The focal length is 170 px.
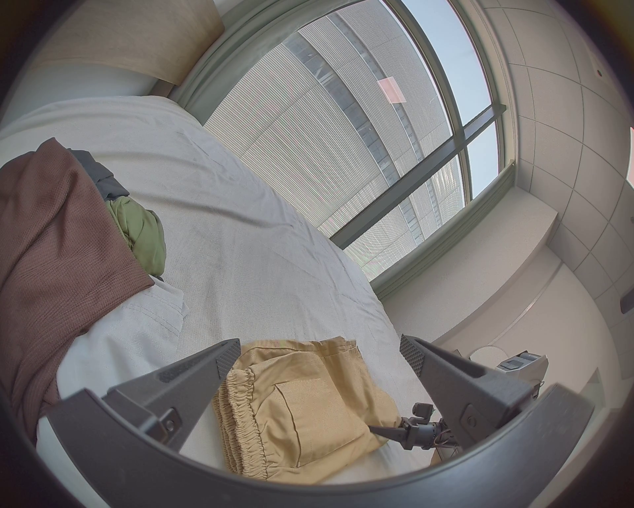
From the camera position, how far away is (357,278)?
1.214 meters

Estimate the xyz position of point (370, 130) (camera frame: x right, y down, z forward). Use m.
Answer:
(0.398, -0.911, 1.060)

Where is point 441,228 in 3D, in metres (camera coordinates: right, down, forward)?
(1.404, -0.292, 1.656)

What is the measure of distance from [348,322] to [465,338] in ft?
7.757

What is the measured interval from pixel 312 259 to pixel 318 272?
78 mm

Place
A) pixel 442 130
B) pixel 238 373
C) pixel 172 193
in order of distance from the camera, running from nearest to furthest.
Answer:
1. pixel 238 373
2. pixel 172 193
3. pixel 442 130

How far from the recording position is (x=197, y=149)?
1.584ft

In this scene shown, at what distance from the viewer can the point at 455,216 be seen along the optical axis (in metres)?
1.603

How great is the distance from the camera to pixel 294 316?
377 millimetres

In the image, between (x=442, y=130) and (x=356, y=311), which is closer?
(x=356, y=311)

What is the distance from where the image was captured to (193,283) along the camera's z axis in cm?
22.8

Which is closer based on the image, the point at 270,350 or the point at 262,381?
the point at 262,381

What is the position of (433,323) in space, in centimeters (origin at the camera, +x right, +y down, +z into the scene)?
(131.6, 77.8, 161.8)

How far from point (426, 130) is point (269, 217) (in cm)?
155.4

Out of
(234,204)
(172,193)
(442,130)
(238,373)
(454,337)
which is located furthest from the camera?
(454,337)

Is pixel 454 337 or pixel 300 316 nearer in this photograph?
pixel 300 316

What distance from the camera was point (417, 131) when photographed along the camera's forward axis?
3.686ft

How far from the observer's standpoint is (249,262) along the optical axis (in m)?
0.373

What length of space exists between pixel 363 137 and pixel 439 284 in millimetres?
1775

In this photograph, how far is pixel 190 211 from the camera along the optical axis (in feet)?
1.005

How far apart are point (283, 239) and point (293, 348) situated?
0.401 metres

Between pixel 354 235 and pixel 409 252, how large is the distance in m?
0.862

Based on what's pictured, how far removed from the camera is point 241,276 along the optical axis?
0.324m
